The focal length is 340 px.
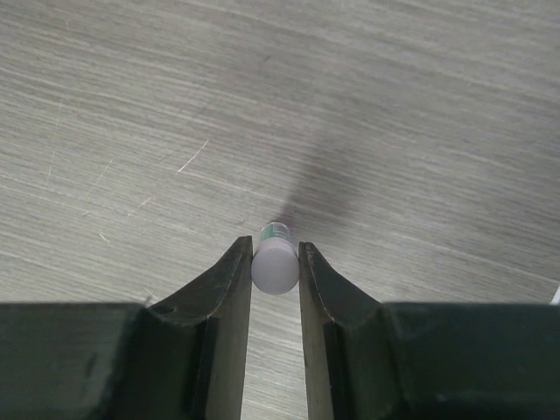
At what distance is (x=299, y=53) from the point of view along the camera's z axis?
0.20 m

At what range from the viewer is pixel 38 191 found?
0.22 m

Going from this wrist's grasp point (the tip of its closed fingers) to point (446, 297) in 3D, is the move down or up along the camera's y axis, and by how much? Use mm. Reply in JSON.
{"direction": "down", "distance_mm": 36}

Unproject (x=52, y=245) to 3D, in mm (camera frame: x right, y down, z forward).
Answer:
(-152, 24, 226)

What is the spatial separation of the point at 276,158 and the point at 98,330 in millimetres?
180

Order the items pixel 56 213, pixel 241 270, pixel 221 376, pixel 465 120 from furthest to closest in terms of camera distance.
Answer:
pixel 56 213, pixel 465 120, pixel 241 270, pixel 221 376

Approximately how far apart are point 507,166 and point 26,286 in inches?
12.52

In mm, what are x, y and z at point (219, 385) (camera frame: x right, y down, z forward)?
(-13, 37, 72)

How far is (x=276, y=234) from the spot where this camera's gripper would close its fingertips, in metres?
0.01

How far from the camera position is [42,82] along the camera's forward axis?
211mm

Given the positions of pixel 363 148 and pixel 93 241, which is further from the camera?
pixel 93 241

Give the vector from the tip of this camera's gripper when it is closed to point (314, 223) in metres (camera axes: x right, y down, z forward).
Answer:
(0.023, -0.009, 0.062)

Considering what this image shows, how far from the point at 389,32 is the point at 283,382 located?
0.23m

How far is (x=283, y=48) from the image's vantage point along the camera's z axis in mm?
198

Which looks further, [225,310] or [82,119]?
[82,119]

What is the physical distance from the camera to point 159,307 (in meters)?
0.08

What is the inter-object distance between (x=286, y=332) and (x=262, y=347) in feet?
0.07

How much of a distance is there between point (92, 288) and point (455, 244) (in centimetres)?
23.6

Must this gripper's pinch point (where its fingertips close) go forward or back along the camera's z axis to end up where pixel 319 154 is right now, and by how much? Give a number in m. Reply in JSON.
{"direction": "forward", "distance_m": 0.056}

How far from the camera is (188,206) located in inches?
8.50

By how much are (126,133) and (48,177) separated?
6.1cm

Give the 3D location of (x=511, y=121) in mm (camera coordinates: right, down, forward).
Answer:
(132, -51, 195)

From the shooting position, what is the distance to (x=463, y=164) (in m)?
0.20

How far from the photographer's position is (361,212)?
0.21m

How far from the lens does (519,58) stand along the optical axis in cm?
19.0

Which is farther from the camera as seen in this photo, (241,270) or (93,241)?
(93,241)

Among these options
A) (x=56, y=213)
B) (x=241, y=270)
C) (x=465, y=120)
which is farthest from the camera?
(x=56, y=213)
